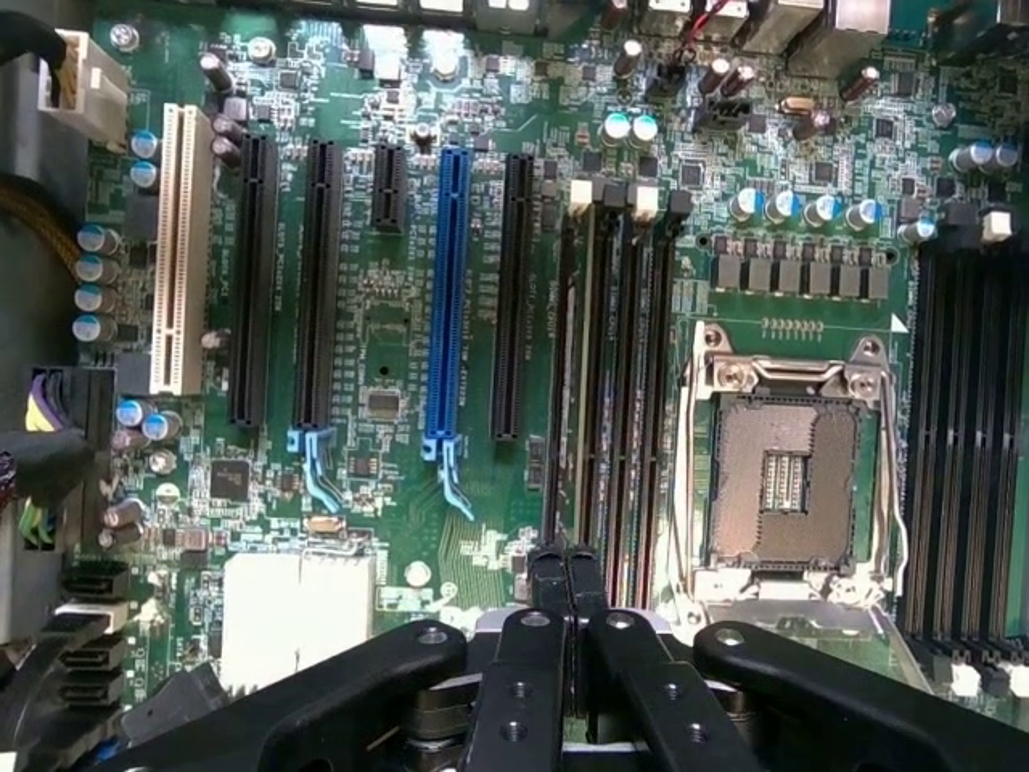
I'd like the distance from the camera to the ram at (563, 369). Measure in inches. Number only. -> 8.1
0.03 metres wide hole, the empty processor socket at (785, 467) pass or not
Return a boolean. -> false
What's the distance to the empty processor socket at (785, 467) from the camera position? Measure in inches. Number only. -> 8.4
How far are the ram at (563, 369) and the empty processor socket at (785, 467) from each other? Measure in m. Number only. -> 0.083
